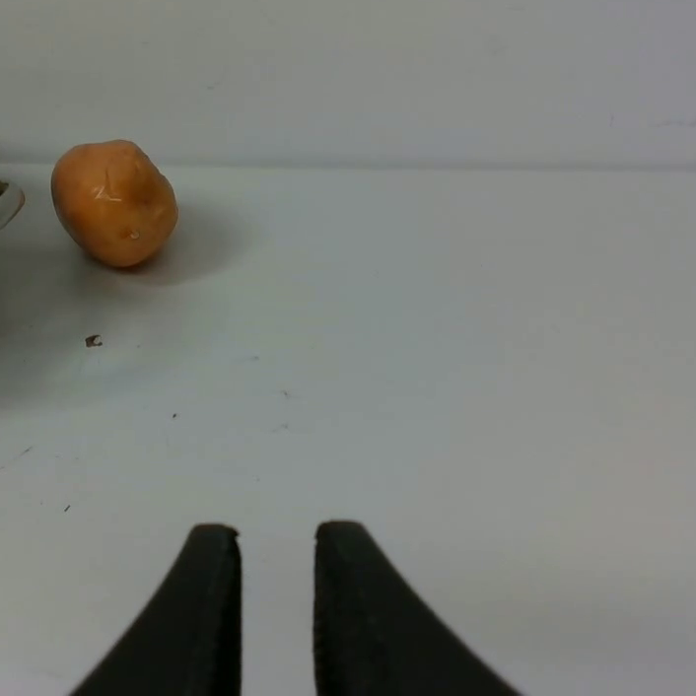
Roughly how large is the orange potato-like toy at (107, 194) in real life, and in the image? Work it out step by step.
Real size ≈ 7.1 cm
Opposite edges: (70, 149), (156, 253)
Size in the image = √((156 - 70)² + (253 - 149)²) = 135 px
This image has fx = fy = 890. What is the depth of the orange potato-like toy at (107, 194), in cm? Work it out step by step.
Distance = focal length × real size / size in the image = 890 × 7.1 / 135 = 46.8 cm
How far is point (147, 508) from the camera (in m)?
0.338
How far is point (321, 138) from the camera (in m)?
0.568
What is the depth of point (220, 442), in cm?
36.7
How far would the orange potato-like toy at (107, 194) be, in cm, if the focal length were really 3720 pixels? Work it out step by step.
Distance = focal length × real size / size in the image = 3720 × 7.1 / 135 = 195.6 cm
